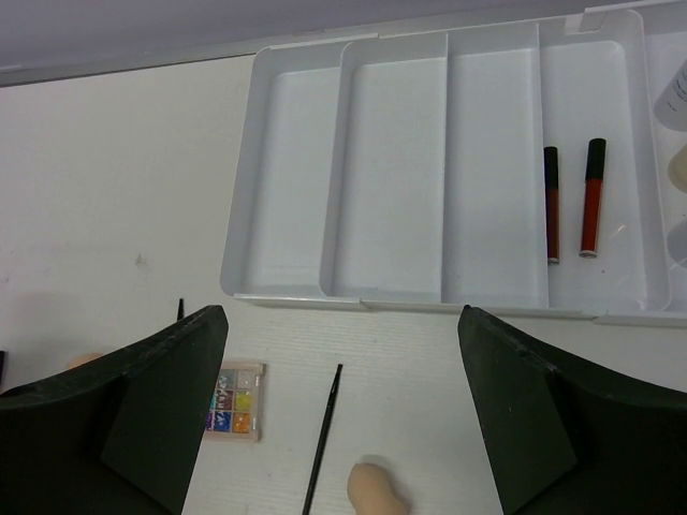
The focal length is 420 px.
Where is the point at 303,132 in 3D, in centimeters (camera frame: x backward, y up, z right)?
(-44.8, 13.1, -3.9)

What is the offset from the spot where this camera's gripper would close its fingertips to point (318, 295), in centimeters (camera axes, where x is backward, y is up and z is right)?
(-24.7, -1.6, -2.0)

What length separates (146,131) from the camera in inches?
20.12

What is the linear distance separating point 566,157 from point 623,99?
0.241 feet

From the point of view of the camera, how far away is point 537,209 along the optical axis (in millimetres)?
364

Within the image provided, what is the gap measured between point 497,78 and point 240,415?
401 millimetres

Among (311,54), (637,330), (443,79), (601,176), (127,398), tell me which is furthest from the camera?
(311,54)

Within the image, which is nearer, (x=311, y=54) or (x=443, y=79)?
(x=443, y=79)

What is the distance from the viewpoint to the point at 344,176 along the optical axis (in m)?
0.42

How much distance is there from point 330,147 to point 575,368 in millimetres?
377

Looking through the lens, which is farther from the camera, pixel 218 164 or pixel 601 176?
pixel 218 164

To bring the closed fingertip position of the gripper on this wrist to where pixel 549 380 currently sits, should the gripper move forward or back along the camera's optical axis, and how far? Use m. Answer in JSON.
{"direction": "back", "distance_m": 0.067}

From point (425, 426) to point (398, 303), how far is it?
104 mm

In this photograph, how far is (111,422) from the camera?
0.254 feet

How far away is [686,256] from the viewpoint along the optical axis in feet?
1.07

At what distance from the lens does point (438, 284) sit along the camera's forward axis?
370mm

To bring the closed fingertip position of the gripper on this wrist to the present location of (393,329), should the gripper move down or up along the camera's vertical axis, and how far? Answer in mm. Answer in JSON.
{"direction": "down", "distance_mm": 45}

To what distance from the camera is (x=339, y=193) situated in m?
0.41

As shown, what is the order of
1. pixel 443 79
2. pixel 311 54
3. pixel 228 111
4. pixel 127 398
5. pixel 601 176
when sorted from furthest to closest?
pixel 228 111
pixel 311 54
pixel 443 79
pixel 601 176
pixel 127 398

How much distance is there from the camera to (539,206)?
36.4 centimetres

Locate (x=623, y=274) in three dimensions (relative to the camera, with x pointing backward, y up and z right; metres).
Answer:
(-0.335, -0.015, 0.227)

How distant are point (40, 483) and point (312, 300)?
0.30 metres

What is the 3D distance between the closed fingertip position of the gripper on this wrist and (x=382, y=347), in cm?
23.3

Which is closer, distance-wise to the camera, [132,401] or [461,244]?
[132,401]

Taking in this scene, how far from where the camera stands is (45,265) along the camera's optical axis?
1.632 feet

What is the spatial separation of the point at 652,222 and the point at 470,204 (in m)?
0.14

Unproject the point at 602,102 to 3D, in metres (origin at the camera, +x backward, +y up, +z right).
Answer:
(-0.375, 0.138, 0.236)
